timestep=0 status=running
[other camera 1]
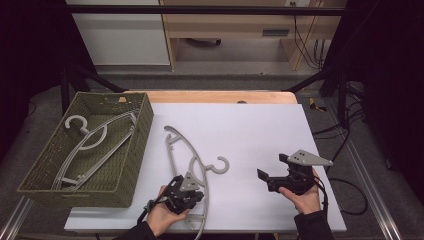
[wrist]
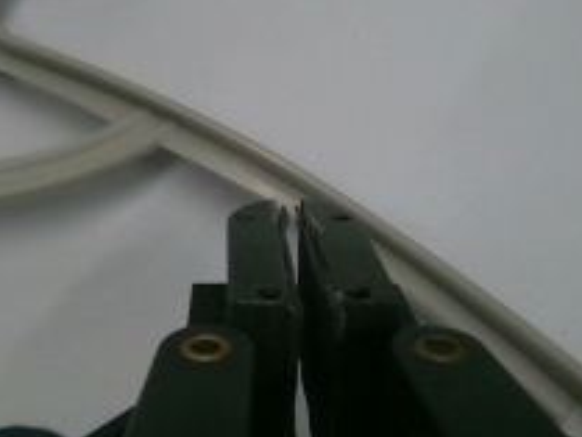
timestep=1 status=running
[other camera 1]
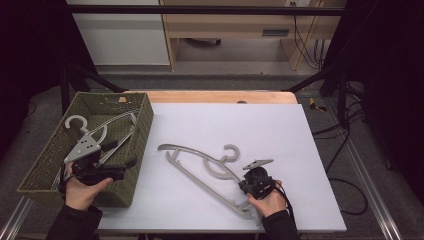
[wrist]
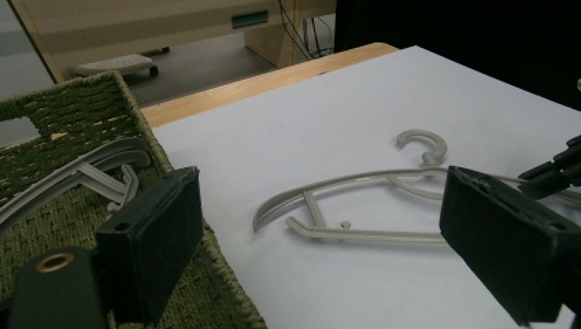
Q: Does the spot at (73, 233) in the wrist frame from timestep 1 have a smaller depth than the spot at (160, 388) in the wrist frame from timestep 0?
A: No.
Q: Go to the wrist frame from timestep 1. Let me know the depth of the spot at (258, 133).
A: About 0.421 m.
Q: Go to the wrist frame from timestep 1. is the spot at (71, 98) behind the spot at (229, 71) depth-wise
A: No.
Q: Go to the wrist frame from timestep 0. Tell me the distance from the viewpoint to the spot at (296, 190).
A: About 0.117 m.
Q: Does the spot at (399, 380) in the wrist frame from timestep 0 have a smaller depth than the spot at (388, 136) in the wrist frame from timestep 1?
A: Yes.
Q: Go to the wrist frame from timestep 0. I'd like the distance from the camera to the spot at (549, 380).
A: About 0.108 m.
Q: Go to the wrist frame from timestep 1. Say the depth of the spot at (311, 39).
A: About 1.888 m.
